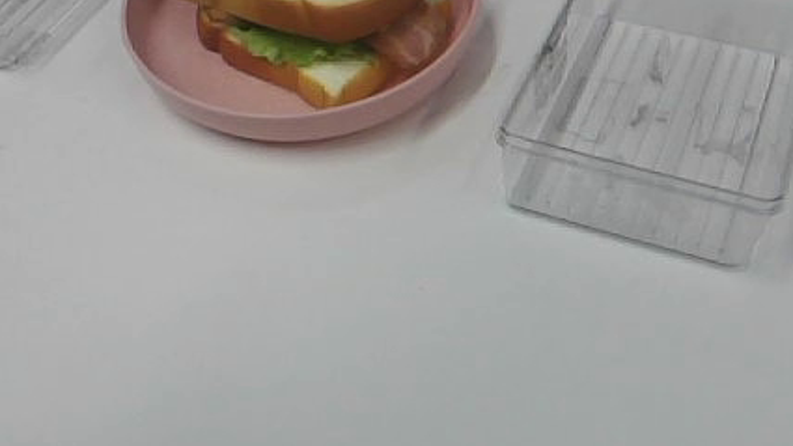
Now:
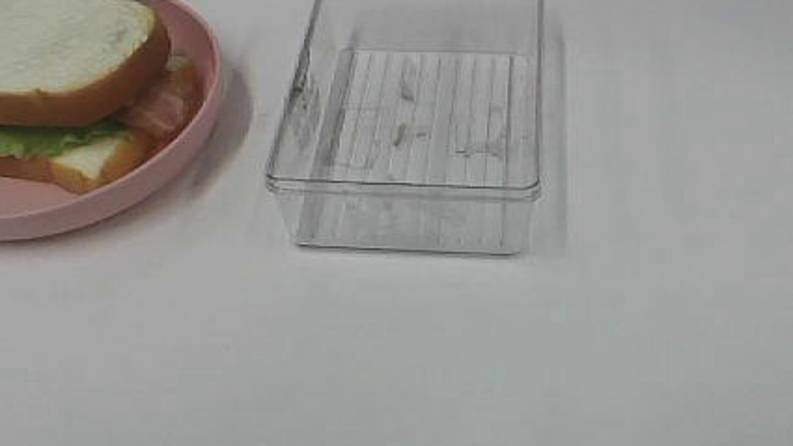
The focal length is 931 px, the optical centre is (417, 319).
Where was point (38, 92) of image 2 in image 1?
[303, 1]
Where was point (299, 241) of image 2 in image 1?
[513, 201]
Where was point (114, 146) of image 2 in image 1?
[359, 68]
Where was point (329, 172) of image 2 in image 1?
[558, 138]
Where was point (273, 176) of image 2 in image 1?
[506, 130]
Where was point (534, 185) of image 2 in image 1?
[775, 199]
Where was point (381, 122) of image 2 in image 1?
[623, 98]
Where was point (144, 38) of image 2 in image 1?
out of view
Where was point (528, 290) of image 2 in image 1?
[737, 305]
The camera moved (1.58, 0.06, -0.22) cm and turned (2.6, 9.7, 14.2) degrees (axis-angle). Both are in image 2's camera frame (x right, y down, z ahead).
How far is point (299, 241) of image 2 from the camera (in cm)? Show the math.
In image 1: (513, 201)
Lens distortion: small
With the camera's turn undone = (513, 201) rotated by (-2.6, -9.7, -14.2) degrees = (330, 243)
Disparity in x = 330 - 299 = 31 px
Pixels from centre = 330 - 417 = -87 px
Depth = (focal length * move right - pixels from centre * move ahead) / disparity = (931 * 1.58 - (-87) * (-0.22)) / 31 = (1470.98 - 19.14) / 31 = 1451.84 / 31 = 46.8 cm
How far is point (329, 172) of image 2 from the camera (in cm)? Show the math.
In image 1: (558, 138)
Lens distortion: small
With the camera's turn undone = (558, 138) rotated by (-2.6, -9.7, -14.2) degrees = (358, 173)
Disparity in x = 358 - 329 = 29 px
Pixels from centre = 358 - 417 = -59 px
Depth = (focal length * move right - pixels from centre * move ahead) / disparity = (931 * 1.58 - (-59) * (-0.22)) / 29 = (1470.98 - 12.98) / 29 = 1458 / 29 = 50.3 cm
